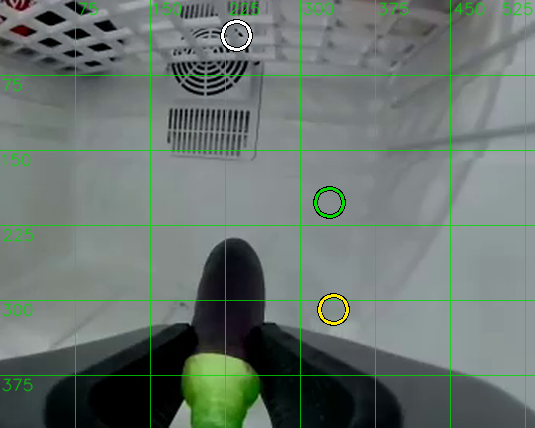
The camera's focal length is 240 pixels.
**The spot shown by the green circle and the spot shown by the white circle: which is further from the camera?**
spot shown by the green circle

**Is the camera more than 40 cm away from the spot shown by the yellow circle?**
no

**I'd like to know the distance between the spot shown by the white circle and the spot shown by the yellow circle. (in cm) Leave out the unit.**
26.7

